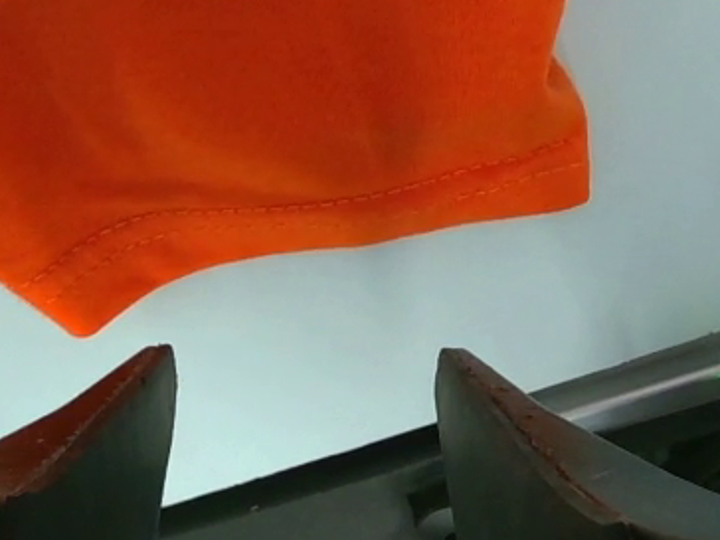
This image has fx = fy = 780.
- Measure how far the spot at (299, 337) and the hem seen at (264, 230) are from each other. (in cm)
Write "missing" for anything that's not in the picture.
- 3.9 cm
